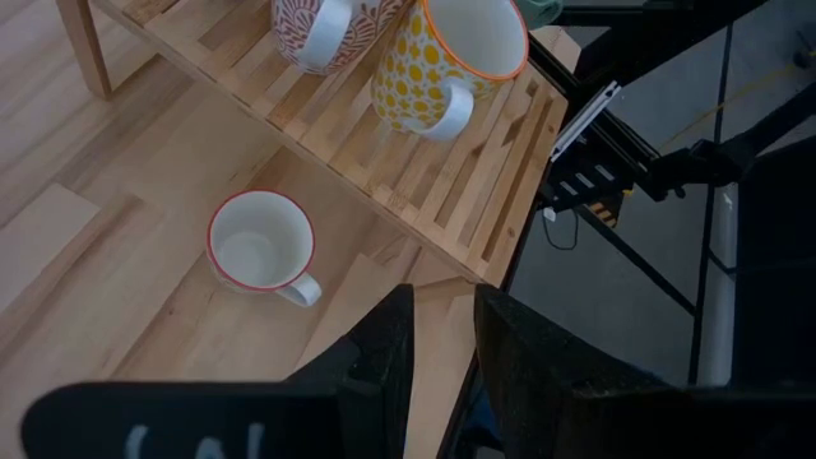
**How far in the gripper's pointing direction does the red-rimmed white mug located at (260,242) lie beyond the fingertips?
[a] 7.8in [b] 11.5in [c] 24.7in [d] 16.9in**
[b] 11.5in

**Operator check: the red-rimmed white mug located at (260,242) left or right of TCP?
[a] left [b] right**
[a] left

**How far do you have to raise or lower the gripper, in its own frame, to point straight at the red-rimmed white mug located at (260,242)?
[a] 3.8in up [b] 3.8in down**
[b] 3.8in down

